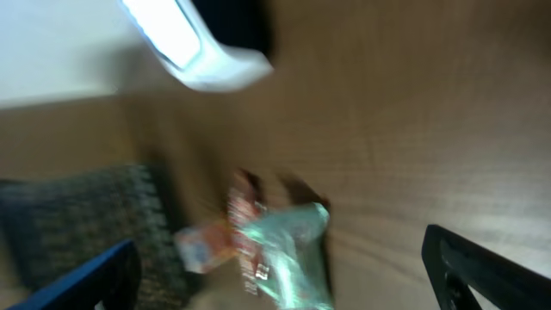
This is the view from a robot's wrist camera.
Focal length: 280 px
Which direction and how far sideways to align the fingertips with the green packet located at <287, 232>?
Probably 0.012 m right.
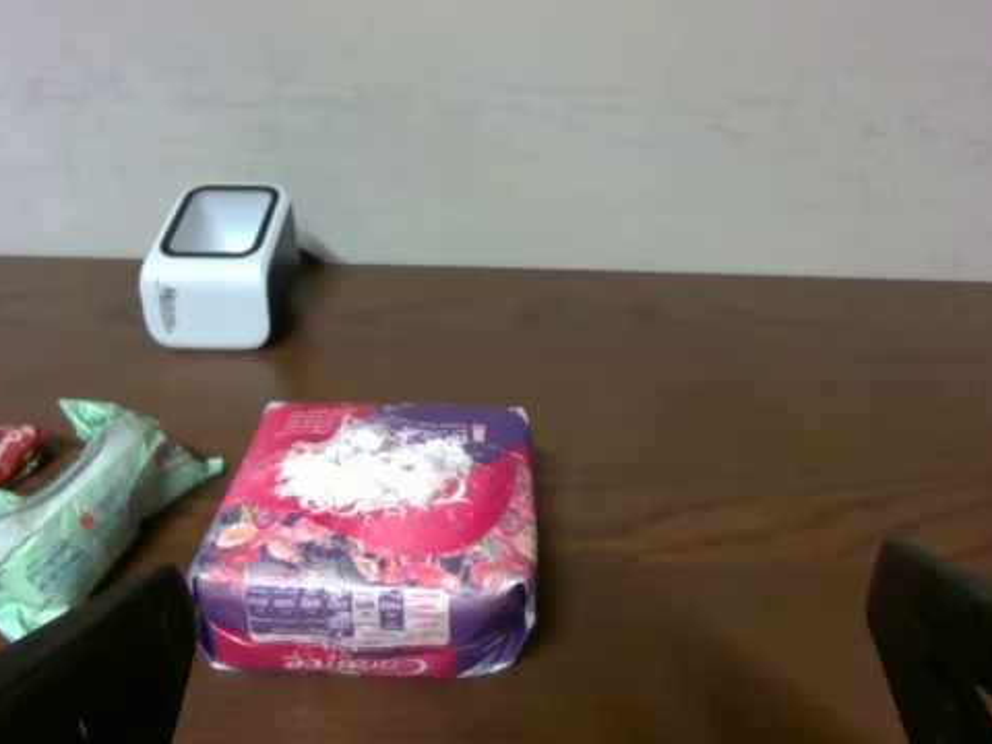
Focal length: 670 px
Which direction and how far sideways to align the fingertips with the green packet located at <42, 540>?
Probably 0.193 m left.
